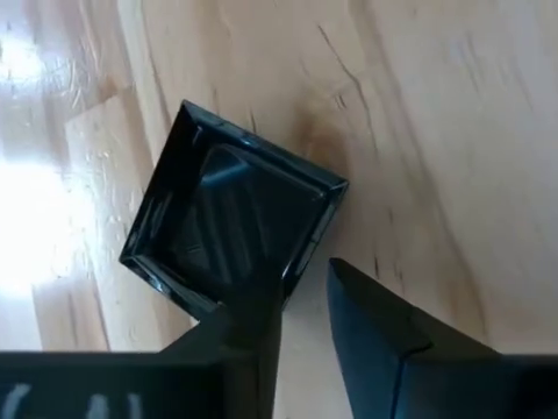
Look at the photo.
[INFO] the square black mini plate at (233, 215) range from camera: 119mm
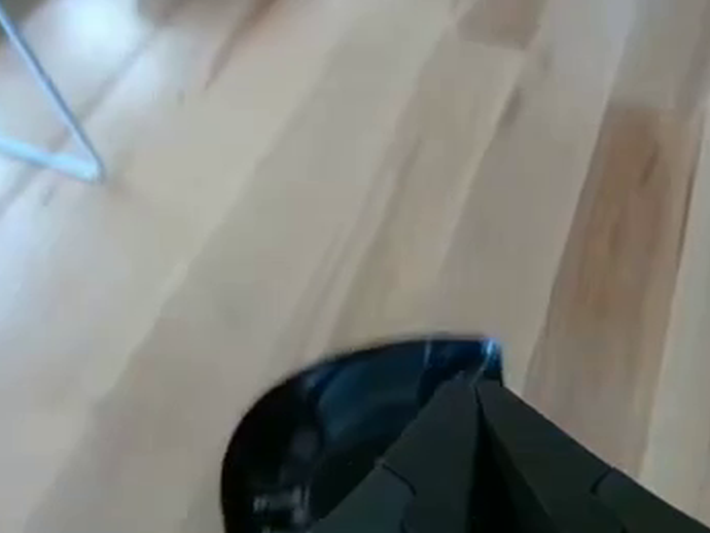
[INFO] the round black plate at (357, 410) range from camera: 203mm
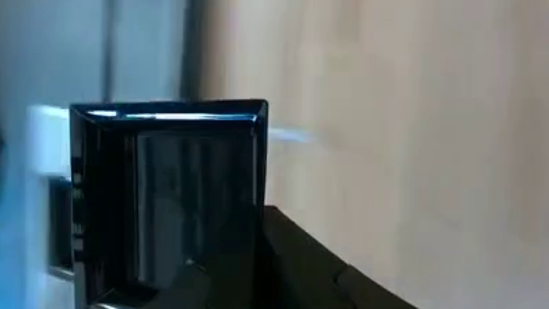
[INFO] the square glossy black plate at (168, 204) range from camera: 123mm
